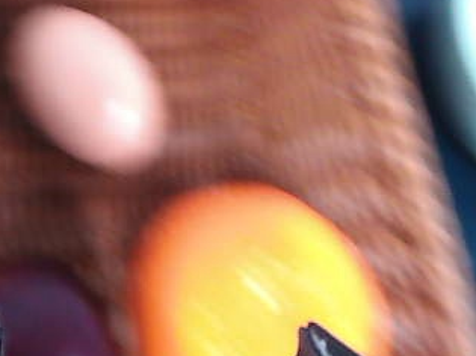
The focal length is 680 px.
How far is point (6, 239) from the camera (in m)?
0.250
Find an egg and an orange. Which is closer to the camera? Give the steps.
Egg: pixel (86, 85), depth ≈ 22.7 cm
Orange: pixel (238, 264), depth ≈ 20.5 cm
Depths: 20.5 < 22.7
Closer: orange
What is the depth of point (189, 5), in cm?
29.1
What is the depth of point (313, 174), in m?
0.259
